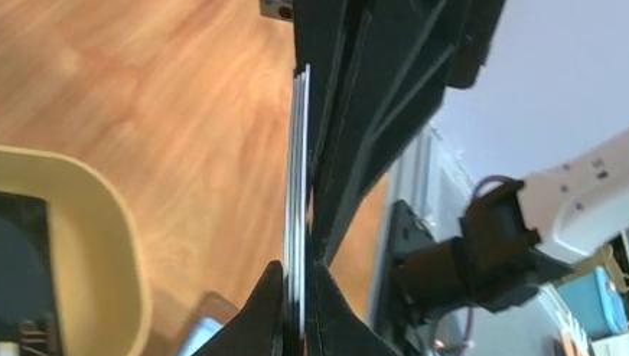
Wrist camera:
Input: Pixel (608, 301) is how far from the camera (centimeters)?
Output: 370.8 centimeters
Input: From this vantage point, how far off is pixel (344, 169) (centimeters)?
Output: 16.3 centimeters
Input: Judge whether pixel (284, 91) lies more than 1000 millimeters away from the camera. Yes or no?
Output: No
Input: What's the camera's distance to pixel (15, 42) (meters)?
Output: 0.332 meters
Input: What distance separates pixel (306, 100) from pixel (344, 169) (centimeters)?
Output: 2.1 centimeters
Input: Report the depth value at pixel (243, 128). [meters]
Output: 0.475 meters
